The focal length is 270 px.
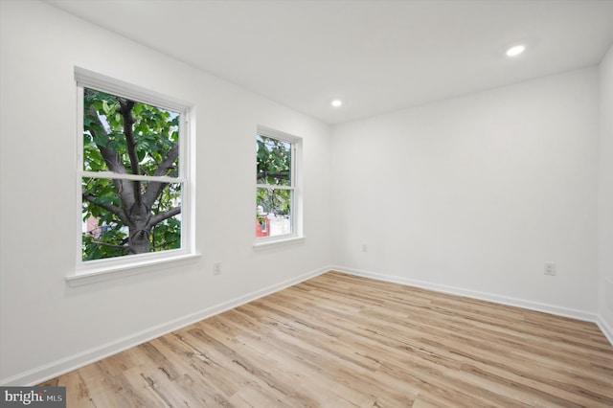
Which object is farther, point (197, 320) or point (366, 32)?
point (197, 320)

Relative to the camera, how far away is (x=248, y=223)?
3.22m

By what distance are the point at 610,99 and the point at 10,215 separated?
181 inches

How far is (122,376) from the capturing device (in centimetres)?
182

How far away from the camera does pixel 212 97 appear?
2.82 m

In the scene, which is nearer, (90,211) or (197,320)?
(90,211)

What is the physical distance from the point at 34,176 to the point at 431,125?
4005mm

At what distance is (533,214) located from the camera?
9.69 feet

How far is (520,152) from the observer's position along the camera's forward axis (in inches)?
119

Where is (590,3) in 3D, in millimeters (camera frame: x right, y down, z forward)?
(1905, -1346, 1832)

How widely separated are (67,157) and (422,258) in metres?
3.87

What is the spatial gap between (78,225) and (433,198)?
374 cm

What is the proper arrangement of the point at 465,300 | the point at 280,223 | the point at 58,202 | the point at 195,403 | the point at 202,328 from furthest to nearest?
the point at 280,223 > the point at 465,300 > the point at 202,328 > the point at 58,202 > the point at 195,403

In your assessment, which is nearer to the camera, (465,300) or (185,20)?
(185,20)

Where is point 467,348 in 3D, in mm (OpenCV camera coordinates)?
(1284, 1146, 2172)

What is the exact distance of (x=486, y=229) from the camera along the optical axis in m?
3.23

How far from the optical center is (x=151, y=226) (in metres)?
2.51

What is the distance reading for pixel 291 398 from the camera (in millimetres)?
1622

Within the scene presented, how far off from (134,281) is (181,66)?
1.98 metres

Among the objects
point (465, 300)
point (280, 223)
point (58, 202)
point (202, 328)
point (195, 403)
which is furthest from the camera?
point (280, 223)

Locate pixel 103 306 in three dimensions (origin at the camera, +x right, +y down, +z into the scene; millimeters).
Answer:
(-1539, 775, 2074)

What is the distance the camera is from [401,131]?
3893 mm

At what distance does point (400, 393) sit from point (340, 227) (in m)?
2.98
